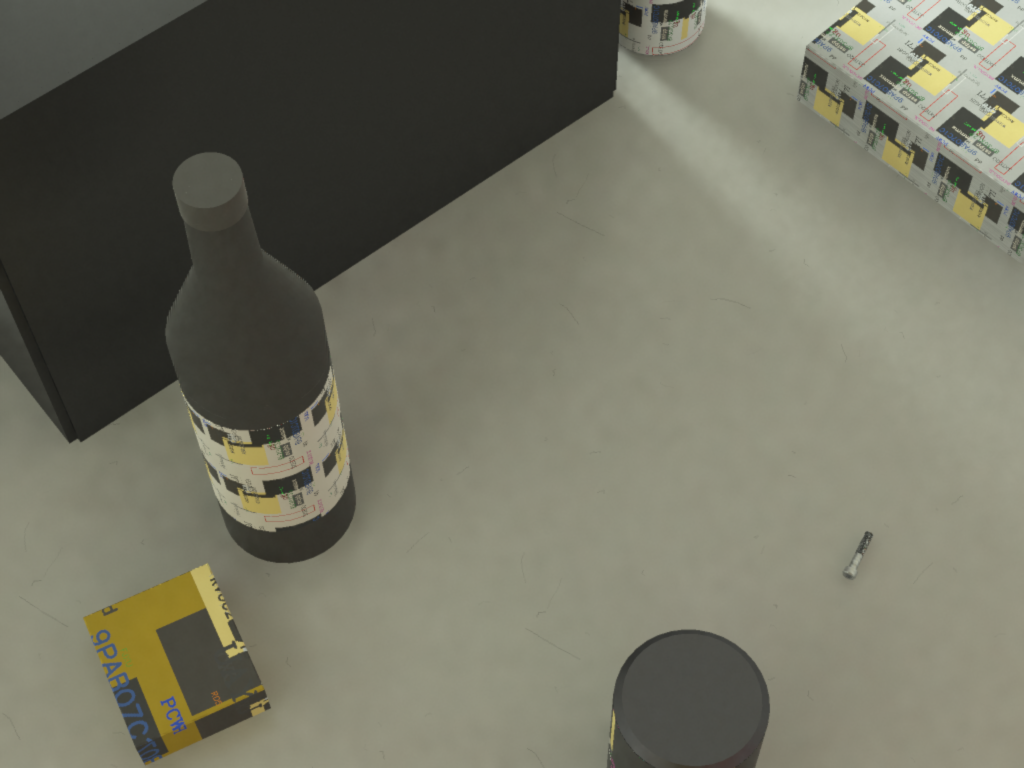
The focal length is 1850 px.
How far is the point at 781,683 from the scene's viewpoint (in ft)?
3.252

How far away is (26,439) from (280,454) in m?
0.222

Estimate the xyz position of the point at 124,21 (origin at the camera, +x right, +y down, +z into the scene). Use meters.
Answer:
(-0.183, -0.171, 0.875)

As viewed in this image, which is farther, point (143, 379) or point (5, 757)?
point (143, 379)

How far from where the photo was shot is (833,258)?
1.133m

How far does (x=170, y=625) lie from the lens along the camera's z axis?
38.68 inches

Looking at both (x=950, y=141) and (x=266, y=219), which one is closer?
(x=266, y=219)

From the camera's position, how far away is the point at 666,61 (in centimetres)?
121.5

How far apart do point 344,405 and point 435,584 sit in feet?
0.420

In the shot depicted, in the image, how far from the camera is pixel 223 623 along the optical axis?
0.983 meters

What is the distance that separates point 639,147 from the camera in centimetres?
117.9

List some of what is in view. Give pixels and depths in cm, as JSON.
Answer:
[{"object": "bolt", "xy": [857, 557], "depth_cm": 102.2}, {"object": "box", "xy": [176, 664], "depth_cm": 97.1}]

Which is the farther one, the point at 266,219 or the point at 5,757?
the point at 266,219

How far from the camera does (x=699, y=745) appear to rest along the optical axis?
85.9 cm

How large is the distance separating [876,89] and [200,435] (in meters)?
0.475

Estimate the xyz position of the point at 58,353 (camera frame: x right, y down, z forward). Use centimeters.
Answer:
(-24.5, -1.6, 99.9)

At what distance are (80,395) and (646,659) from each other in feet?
1.203

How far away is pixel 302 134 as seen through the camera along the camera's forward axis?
100.6cm
